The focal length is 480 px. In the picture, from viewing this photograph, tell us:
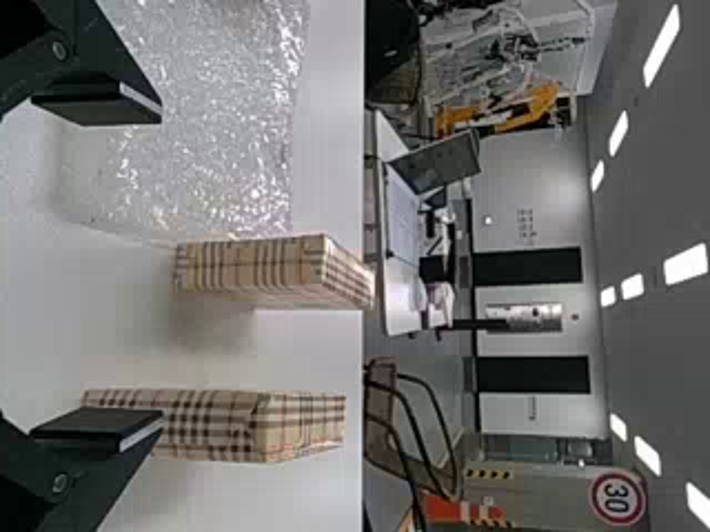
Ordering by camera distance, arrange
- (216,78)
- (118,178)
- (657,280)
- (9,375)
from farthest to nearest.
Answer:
(657,280) → (216,78) → (118,178) → (9,375)

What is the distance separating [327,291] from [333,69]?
1.422 feet

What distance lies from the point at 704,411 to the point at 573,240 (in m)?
4.982

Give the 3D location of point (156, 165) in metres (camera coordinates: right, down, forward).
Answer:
(-0.119, -0.061, 0.296)

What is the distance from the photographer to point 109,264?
268 millimetres

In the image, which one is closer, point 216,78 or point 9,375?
point 9,375

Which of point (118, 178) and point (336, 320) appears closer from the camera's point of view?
point (118, 178)

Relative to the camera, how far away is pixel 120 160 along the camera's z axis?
270 millimetres

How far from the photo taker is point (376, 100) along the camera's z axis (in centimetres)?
165.7

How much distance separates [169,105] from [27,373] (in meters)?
0.173

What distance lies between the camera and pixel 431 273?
160.3 centimetres

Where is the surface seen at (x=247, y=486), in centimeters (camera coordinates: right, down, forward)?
(-8.4, 17.3, 38.2)

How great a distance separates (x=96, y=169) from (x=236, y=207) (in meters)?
0.124

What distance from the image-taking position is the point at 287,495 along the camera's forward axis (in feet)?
1.461

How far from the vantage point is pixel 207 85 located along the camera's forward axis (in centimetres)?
34.4

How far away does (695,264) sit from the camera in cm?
447.8

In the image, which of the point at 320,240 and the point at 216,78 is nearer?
the point at 320,240

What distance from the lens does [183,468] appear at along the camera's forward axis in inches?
12.38

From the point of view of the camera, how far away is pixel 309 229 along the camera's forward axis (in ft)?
1.746

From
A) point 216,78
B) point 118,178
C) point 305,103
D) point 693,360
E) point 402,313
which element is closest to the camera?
point 118,178

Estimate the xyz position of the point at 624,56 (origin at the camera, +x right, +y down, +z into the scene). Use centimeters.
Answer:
(381.2, -297.2, 655.7)

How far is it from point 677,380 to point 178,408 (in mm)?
6215

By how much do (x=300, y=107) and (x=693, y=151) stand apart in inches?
204.28
